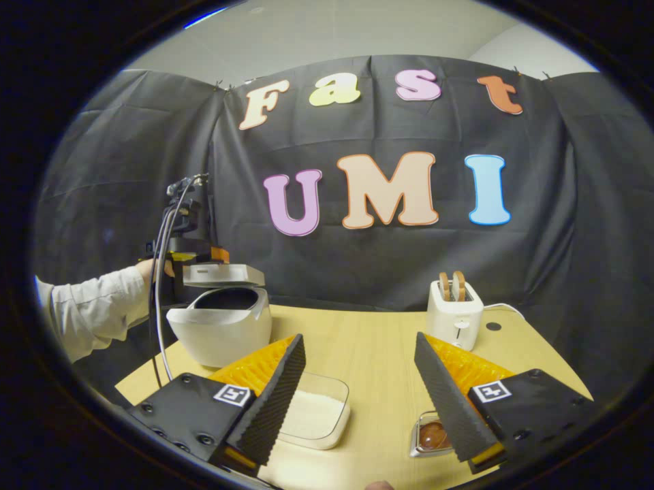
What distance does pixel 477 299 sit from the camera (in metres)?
0.43

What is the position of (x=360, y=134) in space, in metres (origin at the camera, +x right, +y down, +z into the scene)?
(0.113, -0.496, 0.751)

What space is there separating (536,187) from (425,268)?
24.56 inches

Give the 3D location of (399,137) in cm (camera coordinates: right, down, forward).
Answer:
(26.1, -47.7, 71.0)

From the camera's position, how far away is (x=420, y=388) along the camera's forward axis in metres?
0.35

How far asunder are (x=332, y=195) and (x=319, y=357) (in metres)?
0.65

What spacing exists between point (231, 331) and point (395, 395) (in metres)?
0.39

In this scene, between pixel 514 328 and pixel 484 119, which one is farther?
pixel 484 119

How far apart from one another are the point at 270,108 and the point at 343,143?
481 millimetres

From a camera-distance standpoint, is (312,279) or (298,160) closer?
(298,160)

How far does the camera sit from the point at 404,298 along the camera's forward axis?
2.700ft

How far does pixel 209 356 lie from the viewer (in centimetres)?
41.2

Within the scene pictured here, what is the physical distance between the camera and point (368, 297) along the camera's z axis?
0.88 meters

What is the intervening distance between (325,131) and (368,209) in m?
0.42

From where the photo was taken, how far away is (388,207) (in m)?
0.77

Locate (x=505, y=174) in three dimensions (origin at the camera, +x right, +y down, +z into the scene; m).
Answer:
(0.672, -0.323, 0.587)

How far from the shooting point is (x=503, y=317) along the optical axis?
0.53 m

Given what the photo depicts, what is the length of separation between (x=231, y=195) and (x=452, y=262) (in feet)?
3.37

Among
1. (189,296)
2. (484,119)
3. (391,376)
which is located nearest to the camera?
(391,376)

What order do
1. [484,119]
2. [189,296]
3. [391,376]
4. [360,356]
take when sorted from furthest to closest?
[189,296]
[484,119]
[360,356]
[391,376]

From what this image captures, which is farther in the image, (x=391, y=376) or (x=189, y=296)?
(x=189, y=296)

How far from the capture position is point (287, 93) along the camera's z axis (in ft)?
2.68

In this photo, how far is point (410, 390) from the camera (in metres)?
0.35
